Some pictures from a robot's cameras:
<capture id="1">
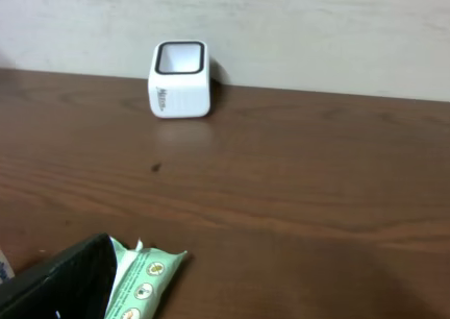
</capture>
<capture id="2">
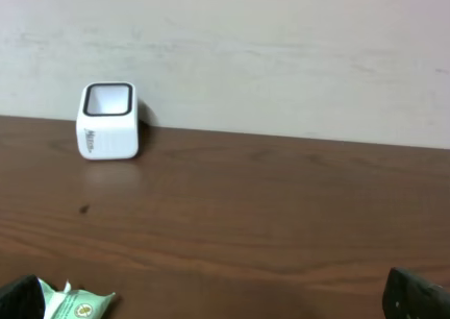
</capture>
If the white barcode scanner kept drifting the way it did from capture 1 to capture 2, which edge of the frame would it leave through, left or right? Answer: Left.
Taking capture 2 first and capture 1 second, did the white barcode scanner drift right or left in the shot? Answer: Right.
